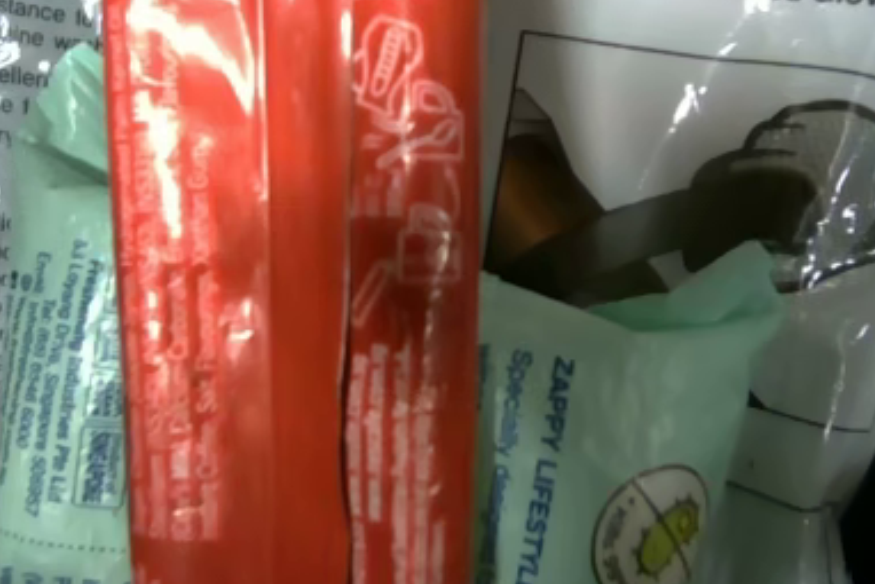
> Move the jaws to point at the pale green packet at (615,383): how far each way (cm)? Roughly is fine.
1 cm to the right, 4 cm up.
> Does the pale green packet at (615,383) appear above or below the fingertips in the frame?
Above.
